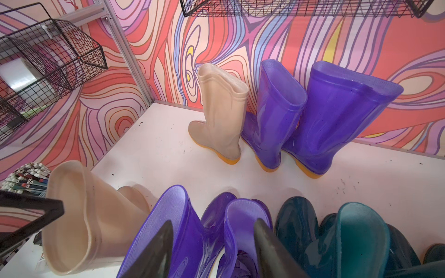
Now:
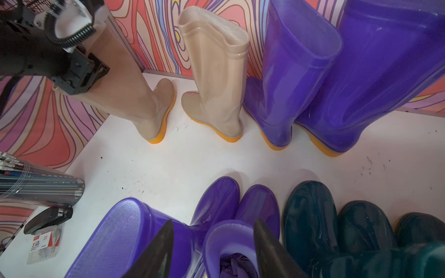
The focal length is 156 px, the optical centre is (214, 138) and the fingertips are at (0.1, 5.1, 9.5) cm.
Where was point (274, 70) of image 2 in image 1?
[265, 109]
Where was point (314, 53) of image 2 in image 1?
[290, 102]
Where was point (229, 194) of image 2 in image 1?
[230, 207]
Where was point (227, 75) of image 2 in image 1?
[231, 112]
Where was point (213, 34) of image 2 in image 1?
[223, 83]
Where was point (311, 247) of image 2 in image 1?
[299, 252]
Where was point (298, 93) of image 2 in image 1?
[282, 126]
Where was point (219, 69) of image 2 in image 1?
[225, 107]
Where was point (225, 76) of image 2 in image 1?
[230, 112]
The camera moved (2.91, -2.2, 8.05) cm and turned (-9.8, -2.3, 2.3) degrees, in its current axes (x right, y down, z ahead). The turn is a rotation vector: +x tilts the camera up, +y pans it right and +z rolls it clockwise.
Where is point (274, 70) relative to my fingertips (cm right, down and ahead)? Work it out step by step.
In image 1: (265, 109)
Lens distortion: small
Corrected for the turn = (265, 109) rotated by (9.8, 2.3, -2.3) degrees = (273, 77)
Disparity in y = 77 - 70 = 7 px, too small to triangulate
Depth: about 25.5 cm
Right of the camera: about 9.7 cm
Down from the camera: about -10.5 cm
From the fingertips = (right, down, depth) - fingertips = (9.7, -10.5, 25.5) - (0.1, 5.1, 9.5) = (9.6, -15.6, 16.0) cm
Would closing now pinch that exact spot? no
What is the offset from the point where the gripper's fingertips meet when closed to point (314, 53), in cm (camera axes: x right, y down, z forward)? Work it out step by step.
In image 1: (290, 102)
Lens distortion: small, but non-square pixels can throw off triangulation
Depth: about 17.6 cm
Right of the camera: about 11.3 cm
Down from the camera: about -9.0 cm
From the fingertips = (right, down, depth) - fingertips = (11.3, -9.0, 17.6) - (0.1, 5.1, 9.5) = (11.2, -14.1, 8.1) cm
Would closing now pinch that exact spot? no
